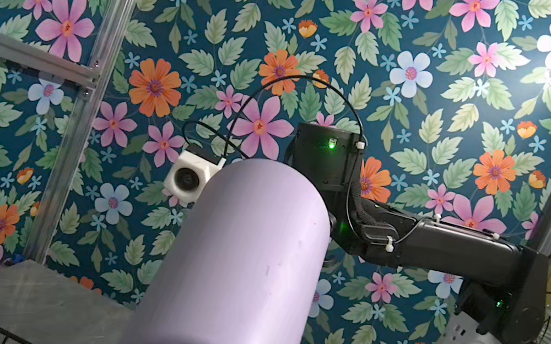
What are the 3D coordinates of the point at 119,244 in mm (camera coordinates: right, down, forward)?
(-359, 159, 866)

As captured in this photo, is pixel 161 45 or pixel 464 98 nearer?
pixel 464 98

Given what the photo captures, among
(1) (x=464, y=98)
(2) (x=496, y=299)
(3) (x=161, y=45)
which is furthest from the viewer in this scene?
(3) (x=161, y=45)

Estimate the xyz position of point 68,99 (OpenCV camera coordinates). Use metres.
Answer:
(-0.431, -0.139, 0.810)

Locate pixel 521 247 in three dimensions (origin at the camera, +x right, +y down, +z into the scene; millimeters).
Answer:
(306, 89, 437)

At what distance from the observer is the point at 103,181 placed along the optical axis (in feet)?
2.837

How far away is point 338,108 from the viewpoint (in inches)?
31.71

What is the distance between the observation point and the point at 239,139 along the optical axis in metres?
0.830

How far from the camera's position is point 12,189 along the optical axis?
29.85 inches

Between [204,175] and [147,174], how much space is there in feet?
1.905

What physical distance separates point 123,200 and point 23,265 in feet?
0.748

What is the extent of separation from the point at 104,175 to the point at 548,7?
3.302 feet

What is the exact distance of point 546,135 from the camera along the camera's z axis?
0.758 metres

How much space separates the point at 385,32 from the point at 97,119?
0.655 metres

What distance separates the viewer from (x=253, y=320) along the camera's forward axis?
13.0cm

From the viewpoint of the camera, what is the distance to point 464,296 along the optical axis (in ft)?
1.512

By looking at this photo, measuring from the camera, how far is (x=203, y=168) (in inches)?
12.57

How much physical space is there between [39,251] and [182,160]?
73.2 centimetres

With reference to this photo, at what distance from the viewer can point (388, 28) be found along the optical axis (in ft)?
2.588

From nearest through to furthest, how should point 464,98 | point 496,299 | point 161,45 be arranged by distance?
point 496,299, point 464,98, point 161,45

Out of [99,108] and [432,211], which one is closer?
[432,211]

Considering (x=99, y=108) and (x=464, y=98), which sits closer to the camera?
(x=464, y=98)

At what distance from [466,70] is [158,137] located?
681 mm
